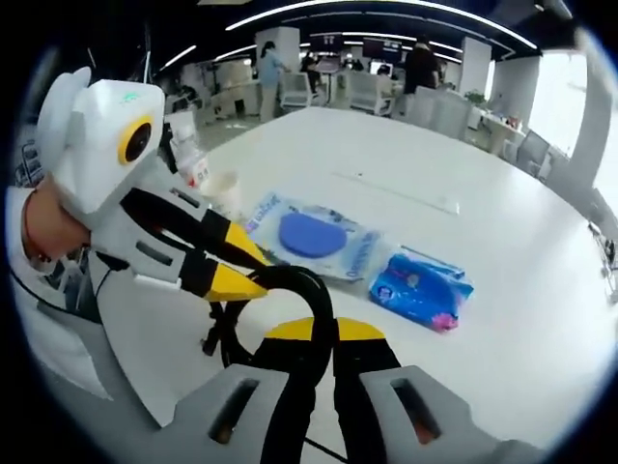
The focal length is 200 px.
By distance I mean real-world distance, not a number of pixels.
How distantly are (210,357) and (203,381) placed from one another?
0.04m

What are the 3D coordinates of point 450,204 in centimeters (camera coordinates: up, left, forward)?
(4.6, -28.6, 38.2)

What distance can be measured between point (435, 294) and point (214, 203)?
0.34m

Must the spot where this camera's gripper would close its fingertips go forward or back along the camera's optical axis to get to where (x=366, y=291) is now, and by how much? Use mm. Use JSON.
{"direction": "forward", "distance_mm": 126}

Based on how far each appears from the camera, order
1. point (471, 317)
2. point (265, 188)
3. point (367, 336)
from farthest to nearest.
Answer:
1. point (265, 188)
2. point (471, 317)
3. point (367, 336)

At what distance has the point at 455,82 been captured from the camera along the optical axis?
3.25m

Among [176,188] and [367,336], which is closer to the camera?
[367,336]

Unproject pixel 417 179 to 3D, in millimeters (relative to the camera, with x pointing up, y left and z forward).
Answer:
(112, -236, 448)

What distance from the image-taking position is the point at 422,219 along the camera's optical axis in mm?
347

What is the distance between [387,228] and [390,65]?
11.132 ft

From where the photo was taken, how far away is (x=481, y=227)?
330 millimetres

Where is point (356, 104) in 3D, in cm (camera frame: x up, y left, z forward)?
(166.2, -50.4, 244.2)

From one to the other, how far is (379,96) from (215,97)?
356.8cm

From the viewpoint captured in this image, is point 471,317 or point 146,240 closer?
point 146,240

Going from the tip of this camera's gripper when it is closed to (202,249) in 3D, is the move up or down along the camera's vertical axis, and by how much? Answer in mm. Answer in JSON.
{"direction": "up", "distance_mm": 36}

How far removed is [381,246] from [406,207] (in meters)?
0.14

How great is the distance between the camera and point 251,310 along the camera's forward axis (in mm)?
233

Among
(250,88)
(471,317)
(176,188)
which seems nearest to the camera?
(176,188)

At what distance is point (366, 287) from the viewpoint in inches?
10.13

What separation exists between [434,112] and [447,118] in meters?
0.11

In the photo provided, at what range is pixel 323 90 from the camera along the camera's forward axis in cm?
277.2

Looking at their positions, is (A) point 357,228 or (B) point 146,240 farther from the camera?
(A) point 357,228

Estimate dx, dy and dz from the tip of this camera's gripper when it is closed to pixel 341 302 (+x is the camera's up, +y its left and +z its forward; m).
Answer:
(-0.041, -0.015, 0.116)

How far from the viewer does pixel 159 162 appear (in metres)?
0.11

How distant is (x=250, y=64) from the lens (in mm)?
3411

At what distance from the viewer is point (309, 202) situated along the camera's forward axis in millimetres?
383

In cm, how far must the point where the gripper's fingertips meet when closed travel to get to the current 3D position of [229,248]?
8.9
